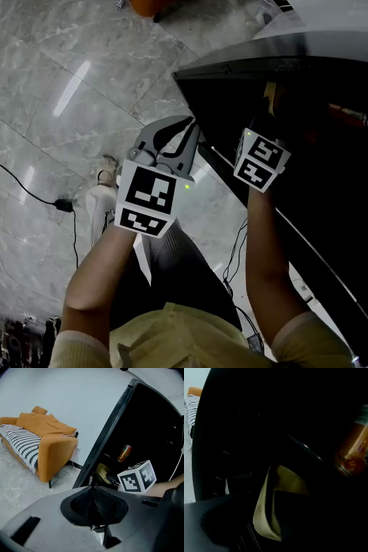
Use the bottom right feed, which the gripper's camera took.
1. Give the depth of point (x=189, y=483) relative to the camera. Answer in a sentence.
The camera is separated from point (x=189, y=483) by 0.396 m.
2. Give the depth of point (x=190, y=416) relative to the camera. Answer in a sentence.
The camera is separated from point (x=190, y=416) by 0.401 m.
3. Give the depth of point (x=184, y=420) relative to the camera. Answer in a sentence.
The camera is separated from point (x=184, y=420) by 0.755 m.
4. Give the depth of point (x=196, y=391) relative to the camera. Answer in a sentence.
The camera is separated from point (x=196, y=391) by 0.765 m.
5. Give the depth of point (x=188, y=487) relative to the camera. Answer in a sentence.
The camera is separated from point (x=188, y=487) by 0.375 m.
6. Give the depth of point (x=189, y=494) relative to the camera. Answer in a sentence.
The camera is separated from point (x=189, y=494) by 0.360 m.
